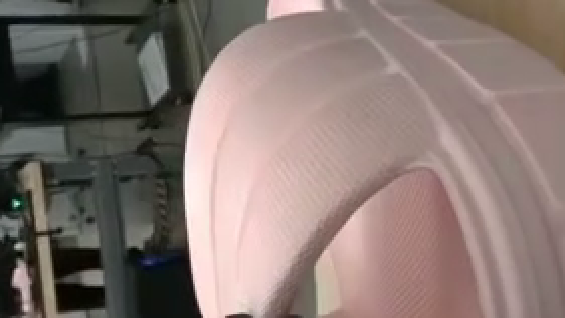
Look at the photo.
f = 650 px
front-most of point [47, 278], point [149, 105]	Point [47, 278]
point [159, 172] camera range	3.13 metres
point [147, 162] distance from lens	3.08 metres
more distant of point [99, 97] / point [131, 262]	Point [99, 97]
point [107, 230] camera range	2.77 metres
